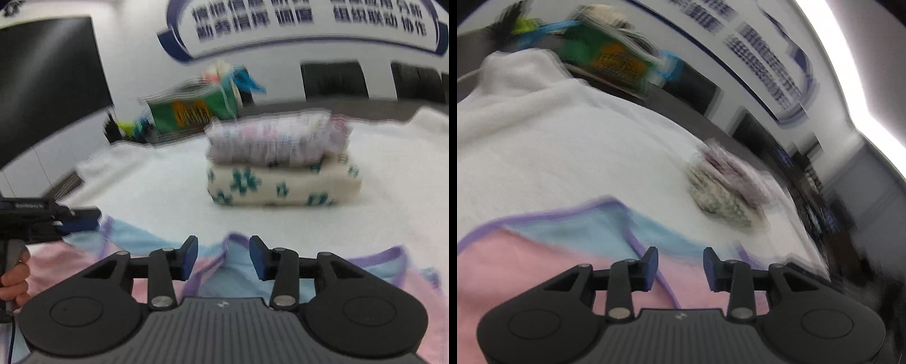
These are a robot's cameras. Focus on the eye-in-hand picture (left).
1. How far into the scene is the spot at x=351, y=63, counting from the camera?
About 1.098 metres.
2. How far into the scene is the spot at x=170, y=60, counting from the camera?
About 2.276 metres.
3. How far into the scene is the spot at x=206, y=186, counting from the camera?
About 0.326 metres.
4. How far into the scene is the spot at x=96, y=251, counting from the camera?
About 0.241 metres.
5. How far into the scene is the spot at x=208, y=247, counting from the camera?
About 0.210 metres.
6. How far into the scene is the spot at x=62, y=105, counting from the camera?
About 1.557 metres.
